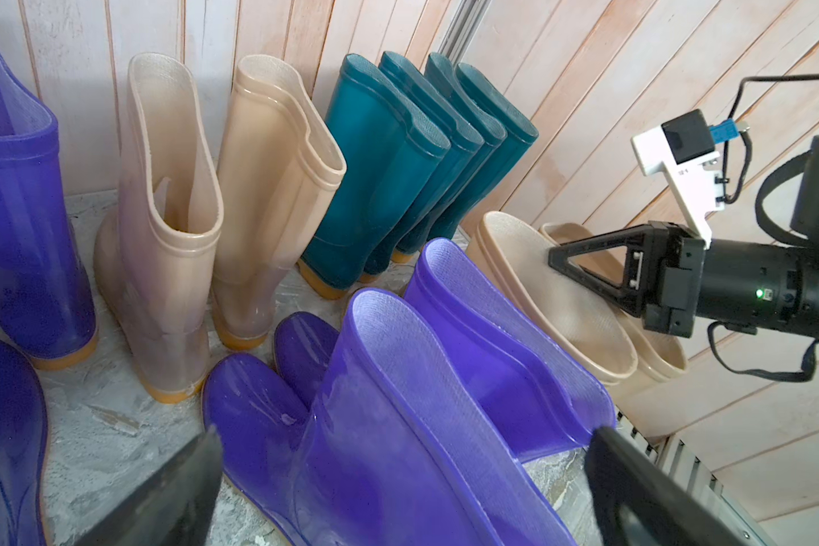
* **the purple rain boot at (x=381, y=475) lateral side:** Left
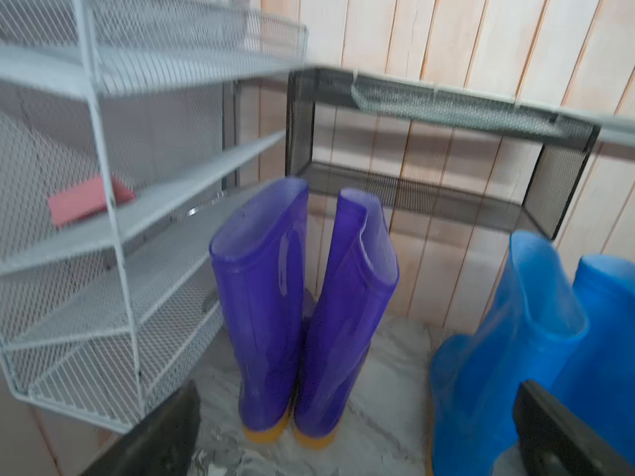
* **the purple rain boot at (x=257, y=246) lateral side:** Left
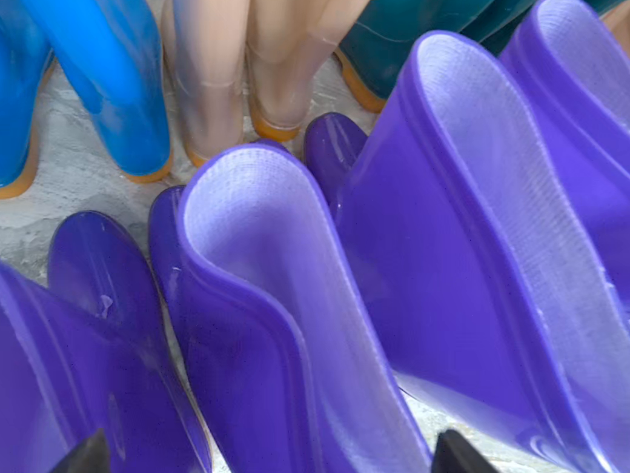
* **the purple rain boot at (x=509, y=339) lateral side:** Right
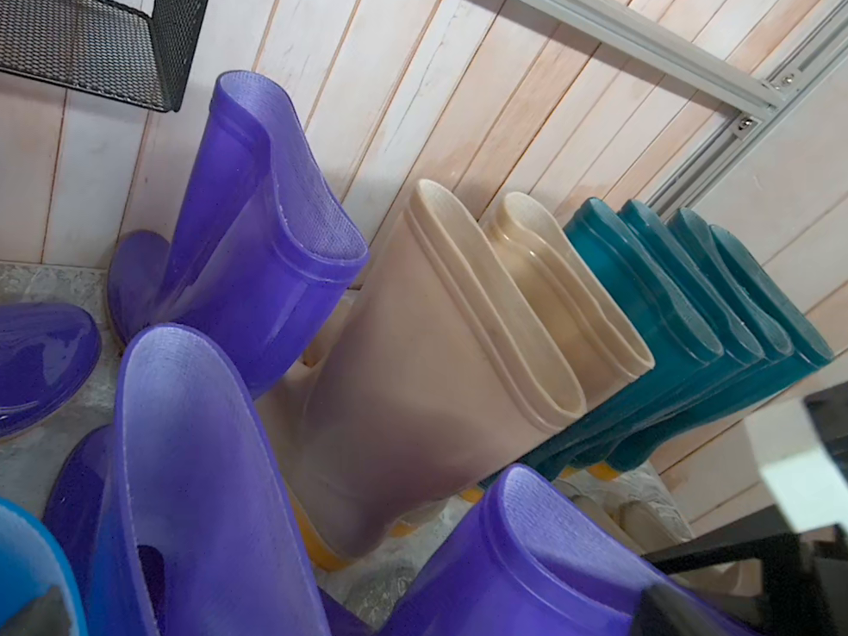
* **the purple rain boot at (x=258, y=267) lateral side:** Left
